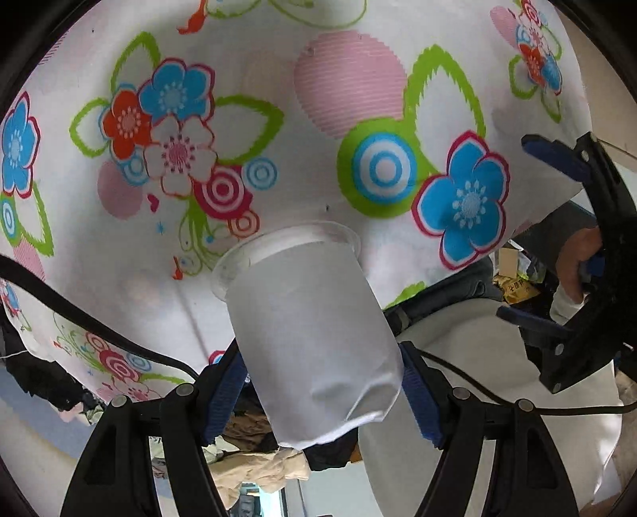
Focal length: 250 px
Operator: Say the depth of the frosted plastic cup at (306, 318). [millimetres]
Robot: Approximately 80 mm
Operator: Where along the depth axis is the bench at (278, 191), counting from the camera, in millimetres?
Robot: Approximately 117 mm
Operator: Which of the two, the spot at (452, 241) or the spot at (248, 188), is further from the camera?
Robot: The spot at (452, 241)
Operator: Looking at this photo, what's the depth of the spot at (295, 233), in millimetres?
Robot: Approximately 130 mm
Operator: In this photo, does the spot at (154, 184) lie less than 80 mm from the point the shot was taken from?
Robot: No
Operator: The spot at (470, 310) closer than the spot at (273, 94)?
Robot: No
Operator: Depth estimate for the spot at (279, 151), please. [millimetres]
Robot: Approximately 106 mm
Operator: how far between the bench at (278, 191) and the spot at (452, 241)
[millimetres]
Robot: Approximately 118 mm
